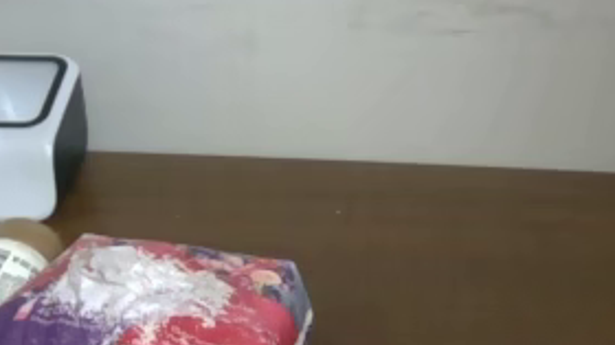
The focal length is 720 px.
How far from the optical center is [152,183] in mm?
583

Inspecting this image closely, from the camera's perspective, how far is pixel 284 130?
2.060 ft

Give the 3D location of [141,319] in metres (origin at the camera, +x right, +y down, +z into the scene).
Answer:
(-0.069, 0.062, 0.298)

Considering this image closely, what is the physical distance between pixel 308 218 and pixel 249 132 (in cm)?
13.3

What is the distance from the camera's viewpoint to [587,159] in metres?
0.619

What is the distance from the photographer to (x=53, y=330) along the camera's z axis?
11.63 inches

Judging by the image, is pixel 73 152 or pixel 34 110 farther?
pixel 73 152

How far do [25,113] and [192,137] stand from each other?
0.502 ft

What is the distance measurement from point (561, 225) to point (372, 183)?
0.154m

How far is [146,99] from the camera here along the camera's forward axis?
2.053 ft

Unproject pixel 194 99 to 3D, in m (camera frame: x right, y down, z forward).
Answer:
(-0.095, -0.060, 0.622)

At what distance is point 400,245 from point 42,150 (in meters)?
0.253

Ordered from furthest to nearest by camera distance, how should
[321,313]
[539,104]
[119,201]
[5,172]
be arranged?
1. [539,104]
2. [119,201]
3. [5,172]
4. [321,313]

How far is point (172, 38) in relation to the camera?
23.71 inches

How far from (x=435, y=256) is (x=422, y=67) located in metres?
0.182

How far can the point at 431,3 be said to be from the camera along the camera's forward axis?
57.5 cm

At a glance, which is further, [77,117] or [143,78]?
[143,78]

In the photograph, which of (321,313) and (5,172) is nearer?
(321,313)

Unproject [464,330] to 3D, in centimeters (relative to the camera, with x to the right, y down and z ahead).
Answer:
(9.2, 9.2, 40.4)

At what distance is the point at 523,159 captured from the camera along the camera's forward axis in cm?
62.3

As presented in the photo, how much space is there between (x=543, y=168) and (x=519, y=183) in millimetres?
45

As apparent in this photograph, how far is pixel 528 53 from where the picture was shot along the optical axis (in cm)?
58.6

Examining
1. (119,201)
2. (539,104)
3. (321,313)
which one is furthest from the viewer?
(539,104)
